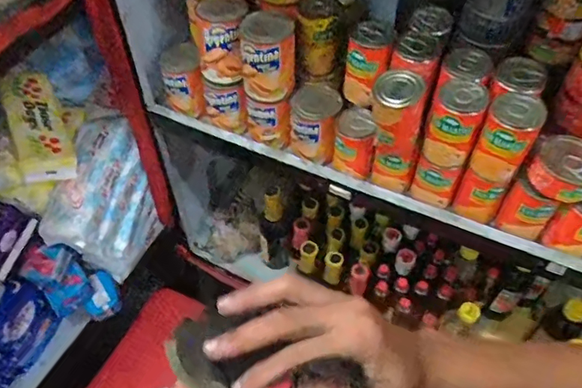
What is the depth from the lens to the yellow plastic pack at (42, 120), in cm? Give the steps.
Edges: (22, 71), (54, 181)
Real size parallel to the image plane ≈ 18.4 cm
Apparent size = √((54 − 22)² + (181 − 71)²) = 115 px
Focal length ≈ 510 px
Distance from the camera = focal length × real size / apparent size = 510 × 18.4 / 115 = 81.6 cm
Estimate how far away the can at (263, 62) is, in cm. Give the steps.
Edges: (266, 11), (266, 102)
Real size parallel to the image plane ≈ 11.4 cm
Apparent size = 102 − 11 = 91 px
Distance from the camera = focal length × real size / apparent size = 510 × 11.4 / 91 = 63.9 cm
